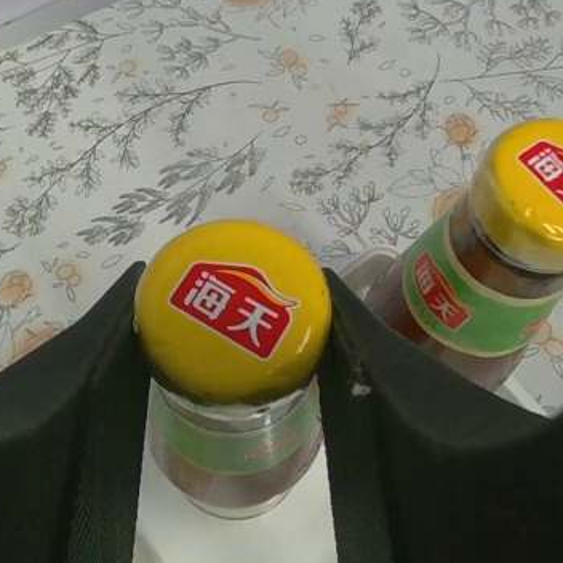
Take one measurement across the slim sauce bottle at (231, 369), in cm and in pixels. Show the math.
True span ≈ 2.7 cm
Edges: (152, 369), (314, 369)
Span in pixels = 314 − 152 = 162 px
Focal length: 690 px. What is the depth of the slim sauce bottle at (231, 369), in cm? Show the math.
Distance from the camera = focal length × true span ÷ span in pixels = 690 × 2.7 ÷ 162 = 11.5 cm
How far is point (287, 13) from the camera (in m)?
0.42
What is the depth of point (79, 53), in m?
0.41
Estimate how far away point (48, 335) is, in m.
0.32
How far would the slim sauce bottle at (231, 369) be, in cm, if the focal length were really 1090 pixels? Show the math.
Distance from the camera = focal length × true span ÷ span in pixels = 1090 × 2.7 ÷ 162 = 18.2 cm
